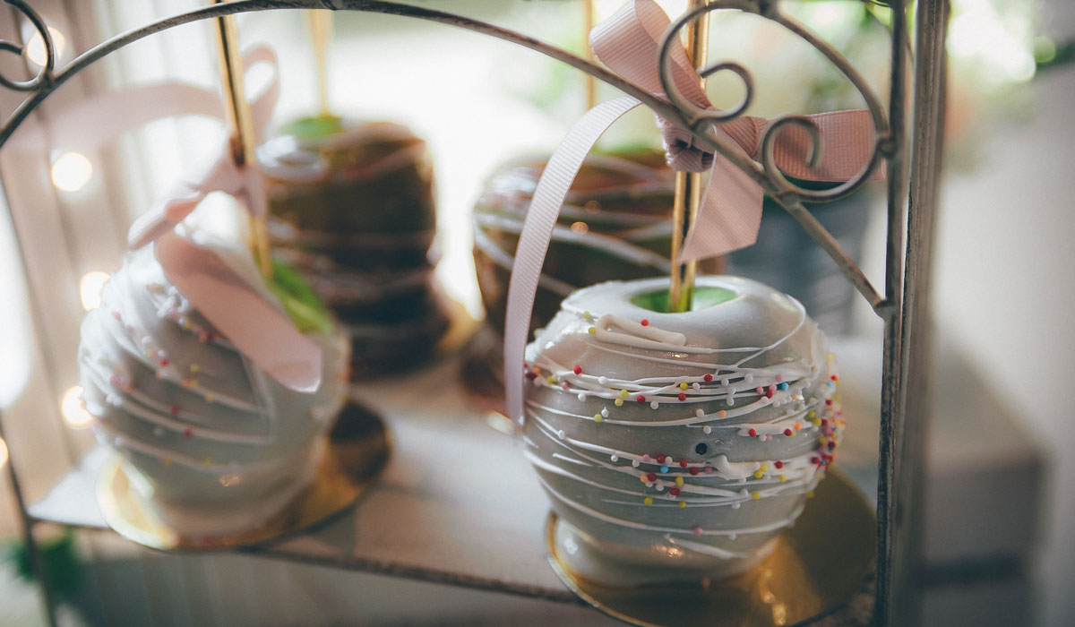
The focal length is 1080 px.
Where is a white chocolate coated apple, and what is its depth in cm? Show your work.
Position in the image: (678, 427)
Endpoints: (554, 509), (822, 335)
Size in pixels = sqrt((822 - 554)^2 + (509 - 335)^2) = 320 px
Real size: about 7.8 cm
Distance = focal length * real size / size in pixels = 1080 * 7.8 / 320 = 26.3 cm
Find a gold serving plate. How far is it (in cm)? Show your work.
Position in the image: (303, 513)
Endpoints: (109, 526), (387, 459)
Size in pixels = sqrt((387 - 109)^2 + (526 - 459)^2) = 286 px
Real size: about 8.7 cm
Distance = focal length * real size / size in pixels = 1080 * 8.7 / 286 = 32.9 cm
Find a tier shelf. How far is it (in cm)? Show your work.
Position in the image: (455, 489)
Endpoints: (36, 515), (874, 438)
Size in pixels = sqrt((874 - 36)^2 + (515 - 438)^2) = 842 px
Real size: about 25.9 cm
Distance = focal length * real size / size in pixels = 1080 * 25.9 / 842 = 33.2 cm
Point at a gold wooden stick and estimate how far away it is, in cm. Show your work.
Position in the image: (322, 52)
Endpoints: (319, 10), (324, 115)
Size in pixels = sqrt((324 - 319)^2 + (115 - 10)^2) = 105 px
Real size: about 3.9 cm
Distance = focal length * real size / size in pixels = 1080 * 3.9 / 105 = 40.1 cm
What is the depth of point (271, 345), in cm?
29.4
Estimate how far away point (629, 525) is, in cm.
27.0
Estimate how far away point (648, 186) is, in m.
0.344
